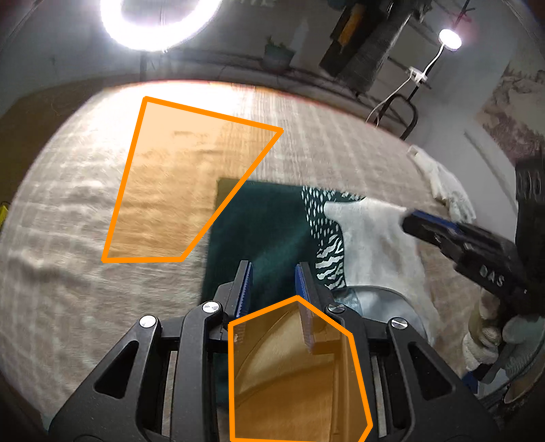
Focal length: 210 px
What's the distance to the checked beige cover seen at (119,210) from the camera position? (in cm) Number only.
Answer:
18.1
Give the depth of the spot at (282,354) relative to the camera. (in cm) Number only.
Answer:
13.6
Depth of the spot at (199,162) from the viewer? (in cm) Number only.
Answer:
24.2
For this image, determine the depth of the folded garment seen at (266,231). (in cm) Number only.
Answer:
20.6
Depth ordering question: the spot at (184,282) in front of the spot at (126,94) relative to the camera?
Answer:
yes
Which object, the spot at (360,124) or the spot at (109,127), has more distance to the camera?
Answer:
spot at (360,124)
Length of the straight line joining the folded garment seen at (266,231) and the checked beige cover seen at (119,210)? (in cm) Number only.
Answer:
16.0
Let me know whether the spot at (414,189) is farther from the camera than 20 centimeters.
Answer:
yes
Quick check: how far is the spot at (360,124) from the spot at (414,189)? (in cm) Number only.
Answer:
21.0
